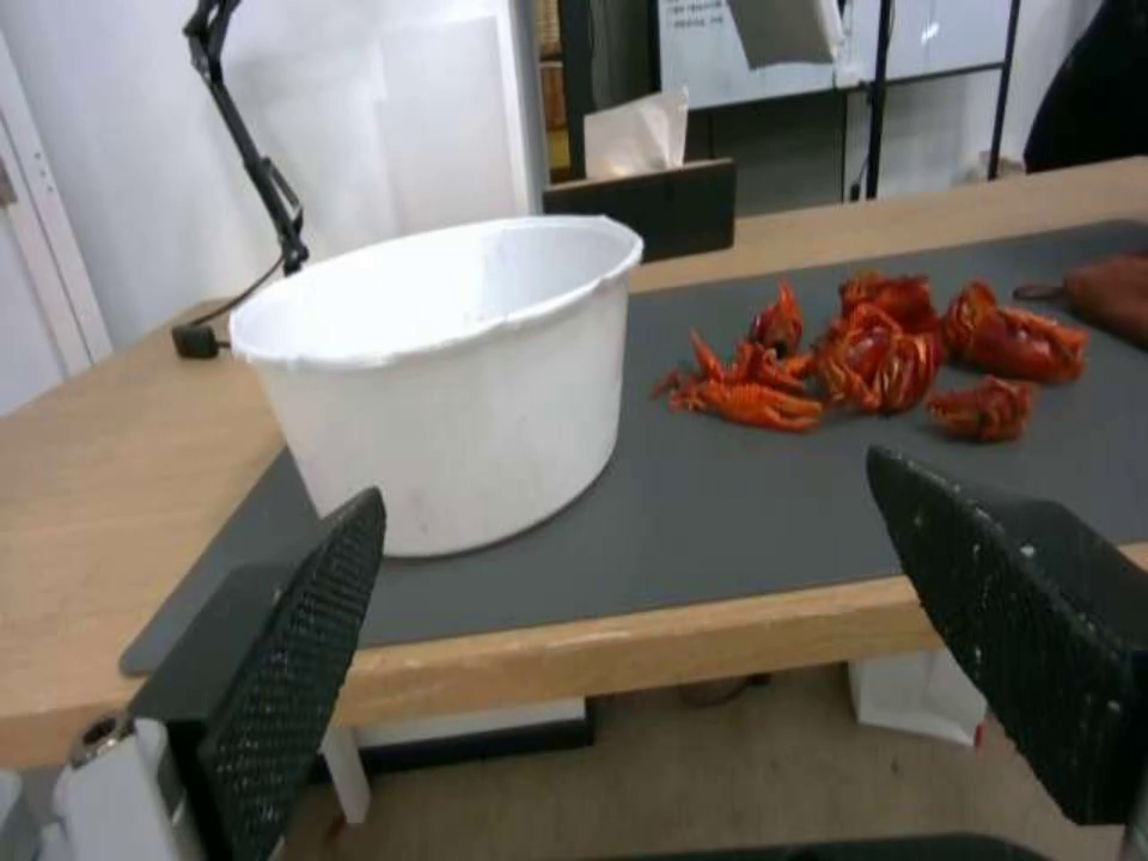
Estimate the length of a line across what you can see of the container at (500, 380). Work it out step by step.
Real size ≈ 17.8 cm
Edge pixels: (280, 424), (621, 356)
Size in pixels = √((621 − 280)² + (424 − 356)²) = 348 px
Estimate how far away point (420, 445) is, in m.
0.28
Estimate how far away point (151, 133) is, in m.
0.79
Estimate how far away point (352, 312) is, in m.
0.41
